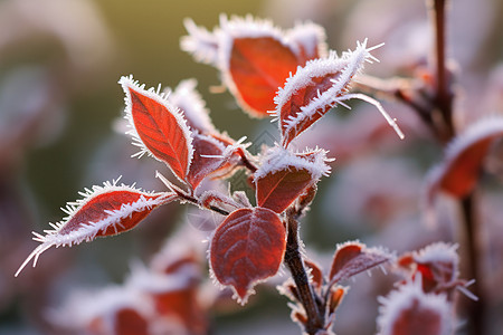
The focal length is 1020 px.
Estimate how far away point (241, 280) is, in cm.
21.3
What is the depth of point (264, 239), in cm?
21.2
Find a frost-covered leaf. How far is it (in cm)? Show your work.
Location: (98, 217)
Edge pixels: (16, 273), (172, 193)
Size in pixels = √((172 − 16)² + (273 − 193)²) = 175 px
Real size ≈ 3.8 cm
Distance from the camera = focal length × real size / size in pixels = 1020 × 3.8 / 175 = 22.1 cm
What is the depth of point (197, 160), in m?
0.227
